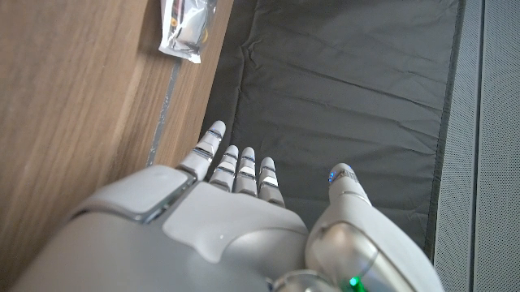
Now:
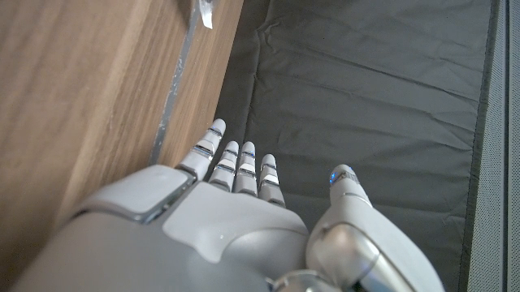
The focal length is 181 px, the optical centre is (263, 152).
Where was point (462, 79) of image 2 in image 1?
[428, 91]
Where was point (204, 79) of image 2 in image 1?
[189, 101]
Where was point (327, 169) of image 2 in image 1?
[305, 172]
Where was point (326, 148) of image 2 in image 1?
[303, 153]
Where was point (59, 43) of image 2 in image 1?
[88, 124]
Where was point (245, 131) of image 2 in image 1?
[230, 139]
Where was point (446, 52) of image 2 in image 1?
[414, 66]
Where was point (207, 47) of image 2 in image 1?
[191, 76]
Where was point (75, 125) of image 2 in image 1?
[95, 167]
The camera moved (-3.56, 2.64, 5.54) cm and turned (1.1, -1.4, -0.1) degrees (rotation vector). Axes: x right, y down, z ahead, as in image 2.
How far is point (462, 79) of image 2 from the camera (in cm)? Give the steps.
In image 1: (428, 91)
Lens distortion: small, but non-square pixels can throw off triangulation
Depth ≈ 59.0 cm
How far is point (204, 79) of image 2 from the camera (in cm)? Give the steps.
In image 1: (189, 101)
Lens distortion: small, but non-square pixels can throw off triangulation
Depth ≈ 29.3 cm
